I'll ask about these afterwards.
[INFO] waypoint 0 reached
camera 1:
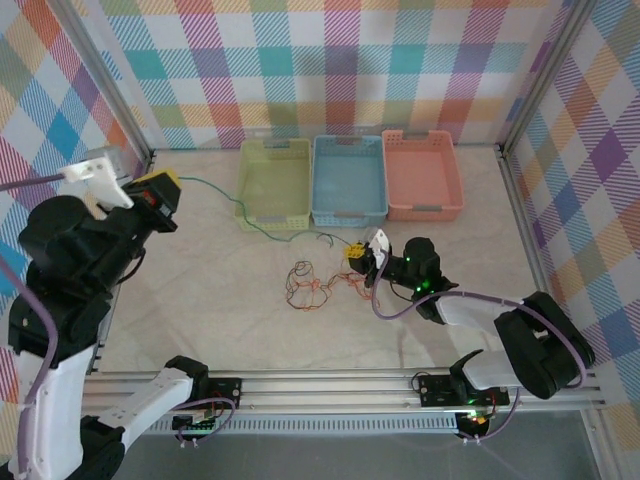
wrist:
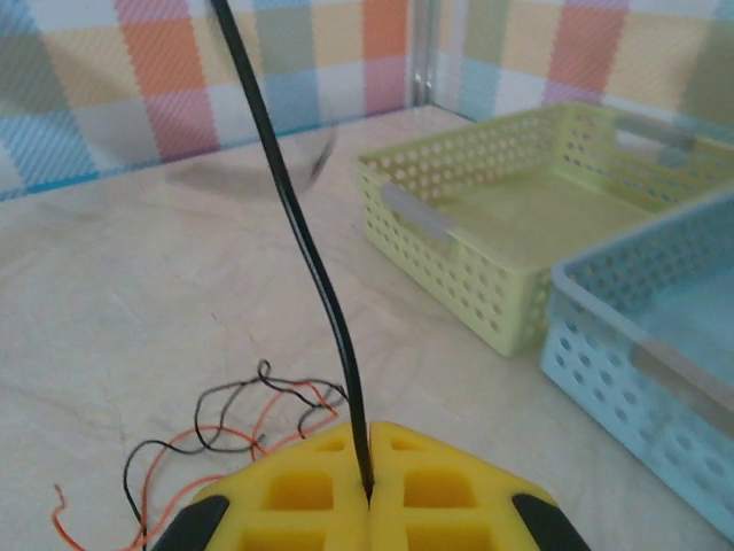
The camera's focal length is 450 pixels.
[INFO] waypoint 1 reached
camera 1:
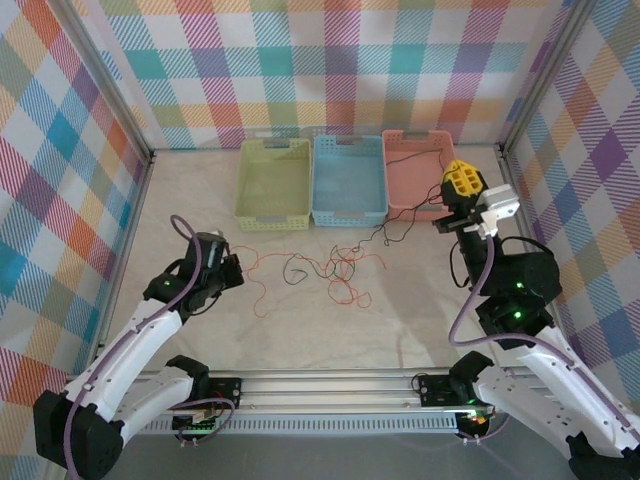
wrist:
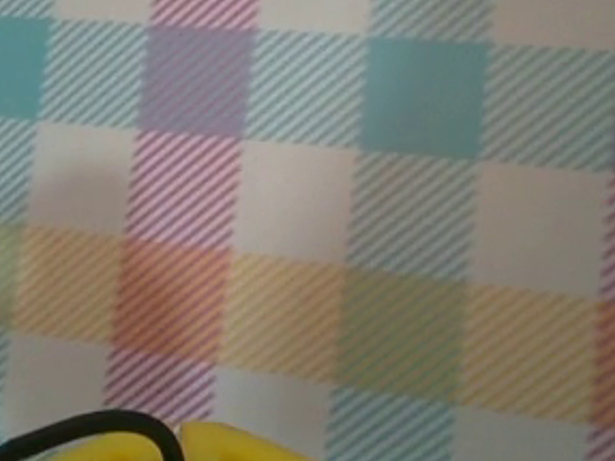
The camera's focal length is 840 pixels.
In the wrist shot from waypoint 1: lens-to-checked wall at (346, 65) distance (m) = 0.653
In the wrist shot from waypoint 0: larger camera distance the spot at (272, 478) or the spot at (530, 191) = spot at (530, 191)
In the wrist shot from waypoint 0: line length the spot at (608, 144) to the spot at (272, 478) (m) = 0.516
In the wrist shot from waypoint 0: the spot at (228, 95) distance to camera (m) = 0.663
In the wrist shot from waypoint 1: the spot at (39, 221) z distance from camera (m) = 0.673
